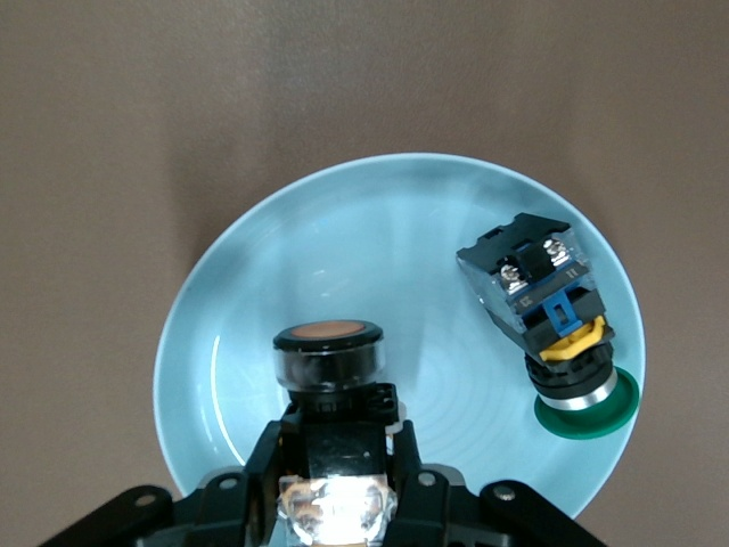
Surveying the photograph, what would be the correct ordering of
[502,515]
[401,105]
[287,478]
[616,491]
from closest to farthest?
[502,515], [287,478], [401,105], [616,491]

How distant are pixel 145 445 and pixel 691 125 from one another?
25.0 cm

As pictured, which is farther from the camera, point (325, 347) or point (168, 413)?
point (168, 413)

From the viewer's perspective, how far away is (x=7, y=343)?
16.5cm

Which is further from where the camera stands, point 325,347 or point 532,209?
point 532,209

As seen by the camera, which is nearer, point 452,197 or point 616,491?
point 452,197

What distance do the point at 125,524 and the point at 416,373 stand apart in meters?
0.113

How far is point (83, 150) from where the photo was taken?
0.489 ft

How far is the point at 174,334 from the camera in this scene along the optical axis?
152 mm

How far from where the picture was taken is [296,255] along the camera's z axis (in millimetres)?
162

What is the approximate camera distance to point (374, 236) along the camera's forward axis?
0.537 feet

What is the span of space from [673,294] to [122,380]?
0.229 metres

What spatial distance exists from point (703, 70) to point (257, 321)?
0.189 meters

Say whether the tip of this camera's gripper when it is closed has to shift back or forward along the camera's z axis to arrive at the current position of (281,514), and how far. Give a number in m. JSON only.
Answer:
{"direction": "back", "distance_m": 0.037}

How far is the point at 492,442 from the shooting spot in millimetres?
195

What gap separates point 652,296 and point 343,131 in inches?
5.67

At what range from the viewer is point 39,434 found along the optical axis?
17.6 cm

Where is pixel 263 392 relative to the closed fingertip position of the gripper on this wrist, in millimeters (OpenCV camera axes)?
(-32, -16, 13)

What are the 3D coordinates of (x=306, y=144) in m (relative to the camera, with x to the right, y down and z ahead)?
(-0.021, -0.047, 0.155)

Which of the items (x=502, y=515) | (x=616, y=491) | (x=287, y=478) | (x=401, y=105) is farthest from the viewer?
(x=616, y=491)

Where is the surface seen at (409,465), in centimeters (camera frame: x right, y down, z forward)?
(1.2, 5.4, 12.7)

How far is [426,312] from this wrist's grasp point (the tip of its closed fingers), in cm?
6.0

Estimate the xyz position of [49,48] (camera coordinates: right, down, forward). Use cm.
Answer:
(-10.2, -7.3, 14.0)

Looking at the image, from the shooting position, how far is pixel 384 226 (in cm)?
16.3

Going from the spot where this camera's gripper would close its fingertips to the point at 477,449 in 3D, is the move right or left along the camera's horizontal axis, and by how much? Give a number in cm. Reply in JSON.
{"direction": "right", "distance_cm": 5.9}

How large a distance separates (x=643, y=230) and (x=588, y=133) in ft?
0.152

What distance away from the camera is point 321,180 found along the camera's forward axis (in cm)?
14.2
